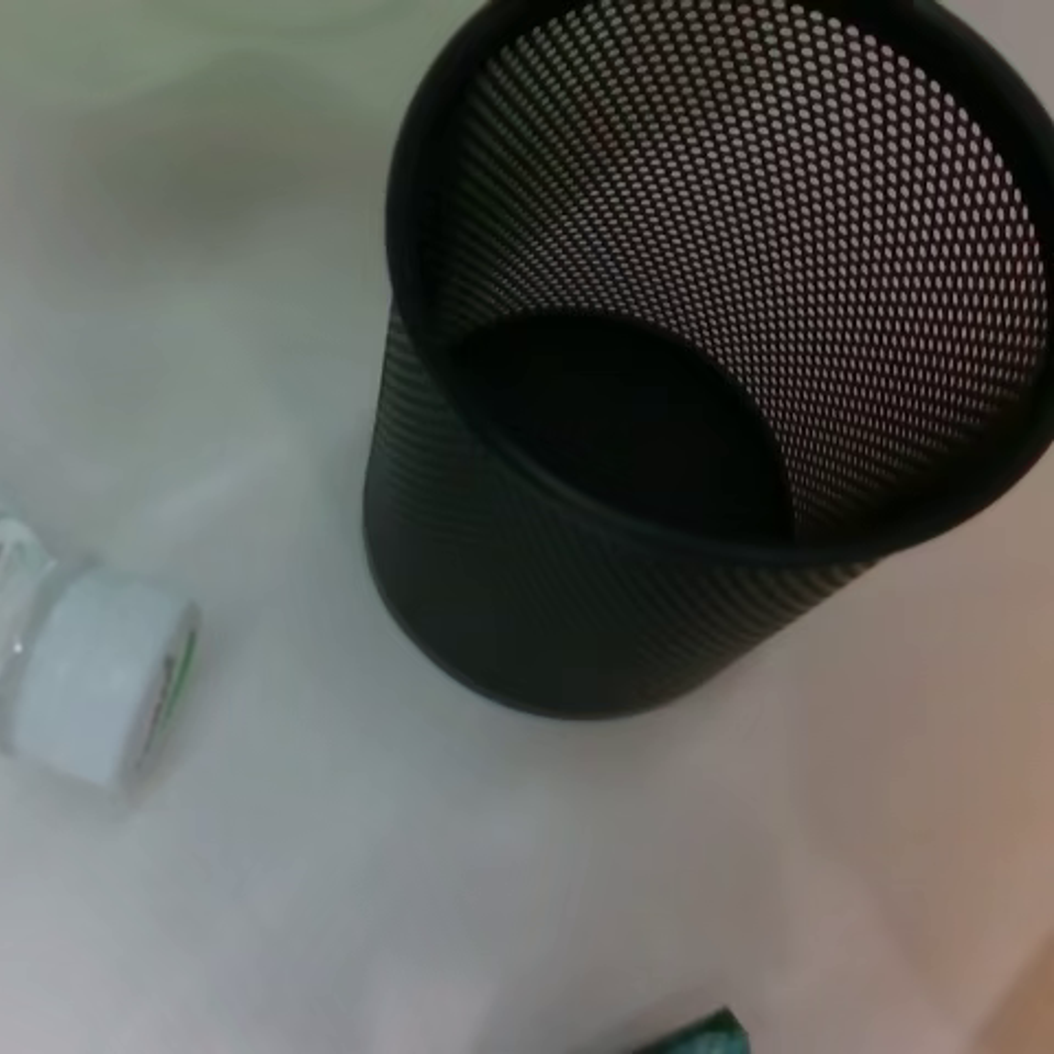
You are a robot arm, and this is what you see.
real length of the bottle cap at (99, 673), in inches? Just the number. 1.3
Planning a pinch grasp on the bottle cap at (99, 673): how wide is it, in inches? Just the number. 0.9
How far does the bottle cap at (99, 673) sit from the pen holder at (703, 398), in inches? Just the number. 5.1
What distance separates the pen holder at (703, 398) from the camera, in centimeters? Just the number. 25.7
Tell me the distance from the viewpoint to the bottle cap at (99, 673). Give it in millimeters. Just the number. 194
